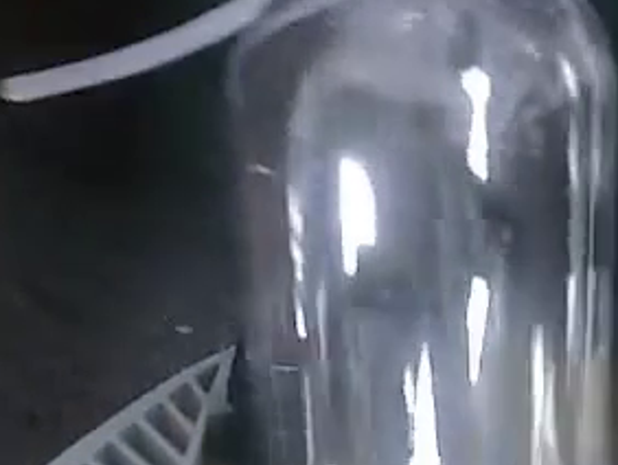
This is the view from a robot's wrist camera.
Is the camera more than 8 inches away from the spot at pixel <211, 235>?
No.
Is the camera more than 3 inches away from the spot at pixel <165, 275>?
Yes.
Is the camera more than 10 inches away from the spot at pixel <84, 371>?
No.
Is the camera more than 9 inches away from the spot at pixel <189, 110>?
No.
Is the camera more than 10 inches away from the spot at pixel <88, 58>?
No.
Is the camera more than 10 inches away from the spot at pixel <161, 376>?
No.
